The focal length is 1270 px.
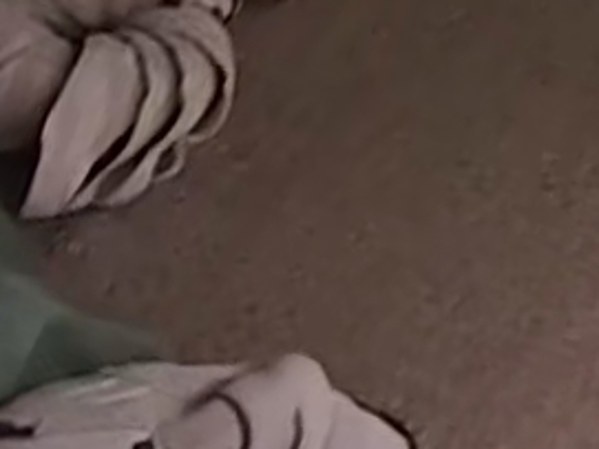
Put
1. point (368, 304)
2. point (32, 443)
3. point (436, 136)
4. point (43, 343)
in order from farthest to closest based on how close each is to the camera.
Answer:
1. point (436, 136)
2. point (368, 304)
3. point (43, 343)
4. point (32, 443)

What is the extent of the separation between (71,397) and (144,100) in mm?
452

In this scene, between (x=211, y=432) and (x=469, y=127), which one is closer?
(x=211, y=432)

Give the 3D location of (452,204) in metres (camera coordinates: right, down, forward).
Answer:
(0.143, -0.019, 1.184)

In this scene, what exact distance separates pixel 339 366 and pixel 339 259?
0.386 feet

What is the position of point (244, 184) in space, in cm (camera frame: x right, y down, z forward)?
(-5.4, -3.9, 123.2)

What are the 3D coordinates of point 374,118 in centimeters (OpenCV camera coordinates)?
(7.5, -10.6, 126.2)

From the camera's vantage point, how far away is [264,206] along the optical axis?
1212 millimetres

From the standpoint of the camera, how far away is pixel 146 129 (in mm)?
1179

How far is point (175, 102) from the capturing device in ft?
3.882

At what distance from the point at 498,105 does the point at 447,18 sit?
154 mm

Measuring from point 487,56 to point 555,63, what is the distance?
0.071m

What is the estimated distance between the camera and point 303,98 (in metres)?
1.277

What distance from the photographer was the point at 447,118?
125.6 centimetres

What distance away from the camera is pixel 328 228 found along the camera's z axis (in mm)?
1182

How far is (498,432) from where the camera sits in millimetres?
1030

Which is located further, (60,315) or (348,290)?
(348,290)

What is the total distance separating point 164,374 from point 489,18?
2.289ft

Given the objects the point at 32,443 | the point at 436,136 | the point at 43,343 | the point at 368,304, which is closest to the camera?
the point at 32,443

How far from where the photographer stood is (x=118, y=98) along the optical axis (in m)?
1.160

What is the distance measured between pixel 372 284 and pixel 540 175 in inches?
8.01

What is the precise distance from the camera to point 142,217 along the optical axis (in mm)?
1217
